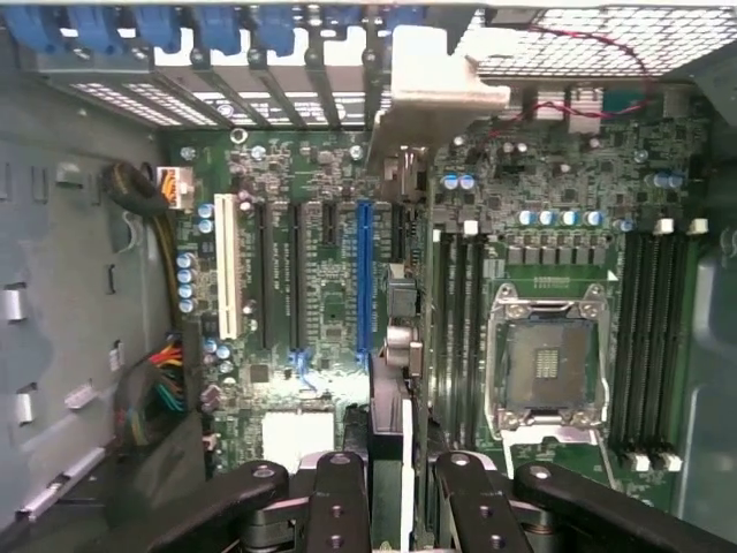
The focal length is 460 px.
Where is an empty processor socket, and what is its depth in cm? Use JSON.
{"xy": [548, 369], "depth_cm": 28.5}
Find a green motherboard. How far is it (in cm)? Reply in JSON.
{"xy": [328, 322], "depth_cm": 28.1}
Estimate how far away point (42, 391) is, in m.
0.174
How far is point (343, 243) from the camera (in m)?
0.275
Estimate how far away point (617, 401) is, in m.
0.285
